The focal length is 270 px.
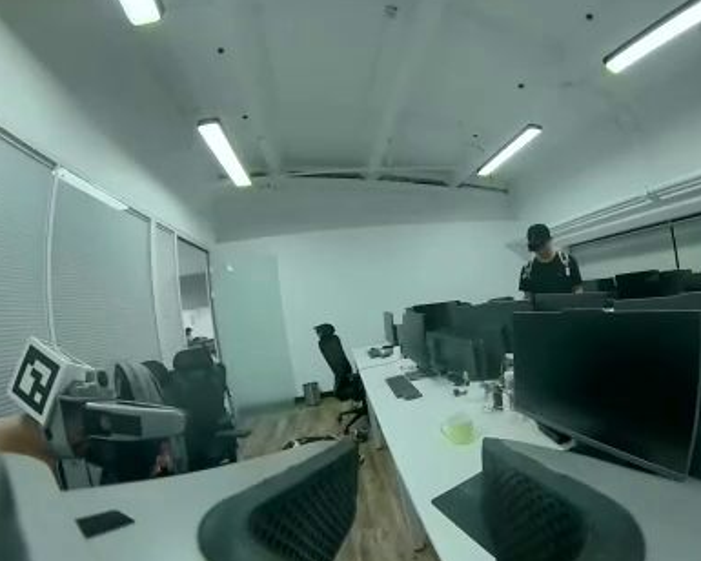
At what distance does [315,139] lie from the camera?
3661 millimetres

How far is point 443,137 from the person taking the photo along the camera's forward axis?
346.6cm

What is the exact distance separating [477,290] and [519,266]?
1.028m

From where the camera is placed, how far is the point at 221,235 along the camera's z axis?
407.5 centimetres

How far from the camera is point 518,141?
2.425m

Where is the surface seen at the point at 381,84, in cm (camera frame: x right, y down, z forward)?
(22.9, -208.5, 263.3)

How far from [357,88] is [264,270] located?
2.618m

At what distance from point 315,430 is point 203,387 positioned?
136.1 centimetres

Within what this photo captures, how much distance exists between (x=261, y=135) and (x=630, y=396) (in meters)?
3.787

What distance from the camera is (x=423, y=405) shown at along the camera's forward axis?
1.219m

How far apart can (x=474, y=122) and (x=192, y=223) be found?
146.89 inches

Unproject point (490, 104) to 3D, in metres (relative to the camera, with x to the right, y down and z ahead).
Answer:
(1.521, -2.132, 2.679)

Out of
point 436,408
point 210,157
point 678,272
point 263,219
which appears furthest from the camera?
point 263,219

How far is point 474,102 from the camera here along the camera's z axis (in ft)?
8.865

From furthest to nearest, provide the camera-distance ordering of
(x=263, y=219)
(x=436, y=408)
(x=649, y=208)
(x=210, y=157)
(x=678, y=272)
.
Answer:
(x=263, y=219) → (x=210, y=157) → (x=649, y=208) → (x=678, y=272) → (x=436, y=408)

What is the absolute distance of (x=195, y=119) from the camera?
2947mm

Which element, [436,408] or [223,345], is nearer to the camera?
[436,408]

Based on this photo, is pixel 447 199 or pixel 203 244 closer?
pixel 203 244

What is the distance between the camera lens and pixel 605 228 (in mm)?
2621

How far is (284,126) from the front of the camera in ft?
10.985

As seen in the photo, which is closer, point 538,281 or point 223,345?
point 538,281

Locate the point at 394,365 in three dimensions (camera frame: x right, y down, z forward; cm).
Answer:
(33.8, 69.0, 215.1)

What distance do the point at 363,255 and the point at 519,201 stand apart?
3.028 metres
